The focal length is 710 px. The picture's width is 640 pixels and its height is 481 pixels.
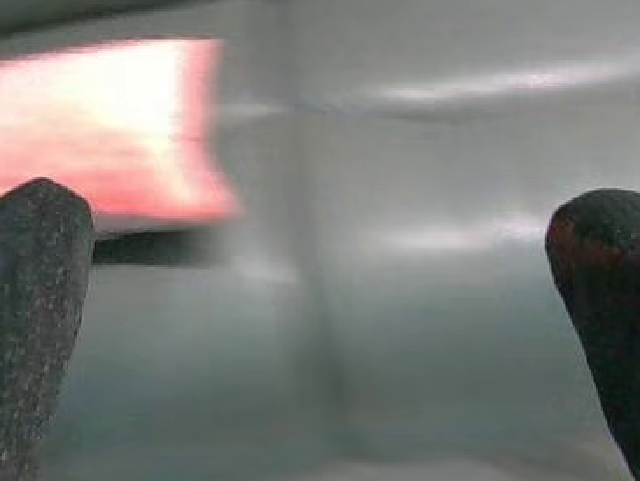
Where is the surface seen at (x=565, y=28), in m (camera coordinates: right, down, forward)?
(0.262, -0.226, 0.751)

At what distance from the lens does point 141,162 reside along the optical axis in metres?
0.506

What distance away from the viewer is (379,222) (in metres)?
0.566

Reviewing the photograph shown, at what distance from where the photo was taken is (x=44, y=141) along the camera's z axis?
0.516m

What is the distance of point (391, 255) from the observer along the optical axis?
21.71 inches

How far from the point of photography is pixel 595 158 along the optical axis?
58.1cm

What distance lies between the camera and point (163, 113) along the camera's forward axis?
1.784 feet

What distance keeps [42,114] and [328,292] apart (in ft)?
0.863

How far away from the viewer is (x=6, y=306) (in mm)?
70

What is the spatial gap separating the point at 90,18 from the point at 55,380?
87.9cm

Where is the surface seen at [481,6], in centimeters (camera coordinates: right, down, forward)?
(18.0, -26.1, 77.6)

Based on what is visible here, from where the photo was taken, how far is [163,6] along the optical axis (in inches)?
34.43

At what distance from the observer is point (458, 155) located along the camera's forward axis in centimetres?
61.1

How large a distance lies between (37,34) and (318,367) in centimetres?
59.1

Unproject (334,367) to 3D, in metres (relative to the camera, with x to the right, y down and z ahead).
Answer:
(0.010, 0.097, 0.560)

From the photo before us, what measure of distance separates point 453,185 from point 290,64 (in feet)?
0.854
